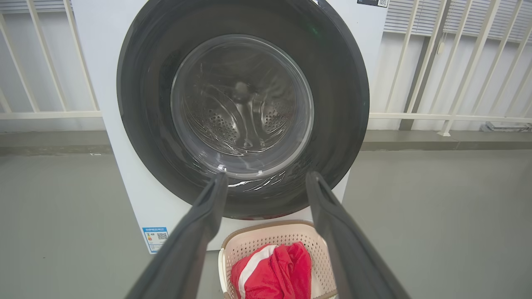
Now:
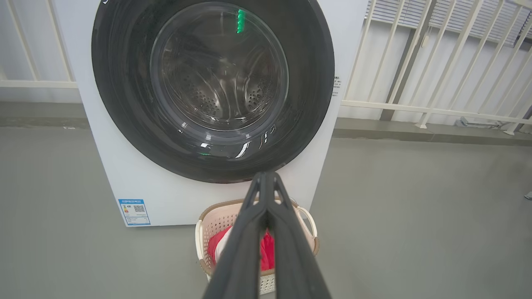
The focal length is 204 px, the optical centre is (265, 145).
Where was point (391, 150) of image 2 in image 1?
[415, 162]
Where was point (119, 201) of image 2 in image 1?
[143, 229]
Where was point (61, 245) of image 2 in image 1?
[88, 274]
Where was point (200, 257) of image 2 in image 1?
[224, 289]
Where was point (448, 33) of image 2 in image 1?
[464, 37]
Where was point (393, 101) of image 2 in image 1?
[412, 110]
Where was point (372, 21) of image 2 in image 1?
[384, 33]
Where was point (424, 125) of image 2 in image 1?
[447, 133]
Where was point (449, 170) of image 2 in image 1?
[480, 180]
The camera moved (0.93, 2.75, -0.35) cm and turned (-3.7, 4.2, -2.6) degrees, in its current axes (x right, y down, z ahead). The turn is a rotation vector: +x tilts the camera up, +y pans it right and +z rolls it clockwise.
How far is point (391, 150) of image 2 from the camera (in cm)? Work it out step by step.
In image 1: (415, 162)
Lens distortion: small
With the camera's turn undone = (415, 162) rotated by (3.7, -4.2, 2.6) degrees = (392, 154)
Shift in y = 154 - 150 = 4 px, too small to triangulate
Depth: about 132.0 cm
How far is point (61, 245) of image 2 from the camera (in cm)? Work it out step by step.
In image 1: (88, 274)
Lens distortion: too large to triangulate
Depth: about 54.6 cm
